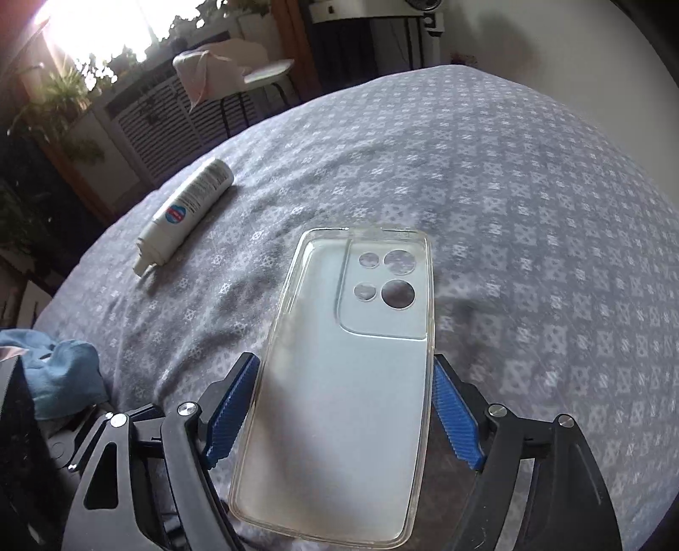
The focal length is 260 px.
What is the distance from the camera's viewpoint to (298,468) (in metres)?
0.095

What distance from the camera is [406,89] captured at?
12.51 inches

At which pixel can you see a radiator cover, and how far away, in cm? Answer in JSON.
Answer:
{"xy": [169, 123], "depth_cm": 135.8}

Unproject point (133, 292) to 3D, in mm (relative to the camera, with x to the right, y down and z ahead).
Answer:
(-209, 7, 207)

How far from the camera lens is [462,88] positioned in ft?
0.973

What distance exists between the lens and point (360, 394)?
10.9cm

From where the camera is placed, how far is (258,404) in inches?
4.44

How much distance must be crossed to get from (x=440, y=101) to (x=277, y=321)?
0.345 metres

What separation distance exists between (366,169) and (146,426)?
0.233 m

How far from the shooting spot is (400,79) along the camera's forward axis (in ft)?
1.151

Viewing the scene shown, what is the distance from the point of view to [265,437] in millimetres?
104

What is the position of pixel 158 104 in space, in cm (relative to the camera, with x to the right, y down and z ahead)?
(-130.5, -129.7, 121.1)

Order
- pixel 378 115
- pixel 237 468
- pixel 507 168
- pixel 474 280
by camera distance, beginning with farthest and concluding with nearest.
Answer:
pixel 378 115
pixel 507 168
pixel 474 280
pixel 237 468

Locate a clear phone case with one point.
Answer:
(339,381)

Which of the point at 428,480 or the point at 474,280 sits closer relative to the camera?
the point at 428,480

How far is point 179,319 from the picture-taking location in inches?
6.80

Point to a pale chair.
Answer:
(238,63)

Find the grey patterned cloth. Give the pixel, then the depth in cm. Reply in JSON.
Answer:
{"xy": [530, 211], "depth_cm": 14.5}

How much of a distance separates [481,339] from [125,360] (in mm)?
263

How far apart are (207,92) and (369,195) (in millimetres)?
1396

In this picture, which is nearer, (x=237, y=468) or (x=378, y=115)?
(x=237, y=468)
